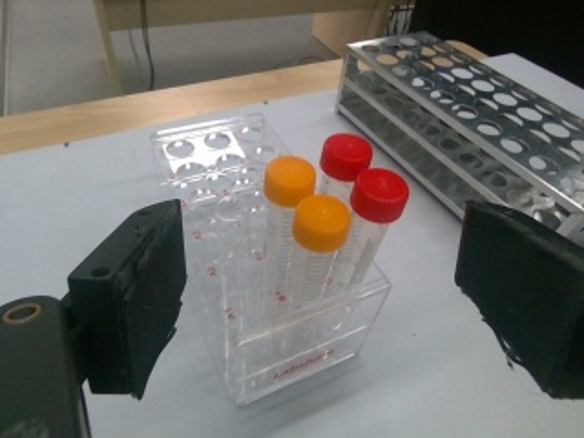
Quick check: is the orange cap at (322, 216) more than 0.04 m wide?
No
Looking at the picture, is the orange cap at (322, 216) down or up from the perforated metal rack at (490, 143)? Just say which.
Down
In this image, would the perforated metal rack at (490, 143) be right or left of the red cap at (382, 190)?
Right
Moving the orange cap at (322, 216) toward the perforated metal rack at (490, 143): is that a move to the left or to the right in this view?
Right
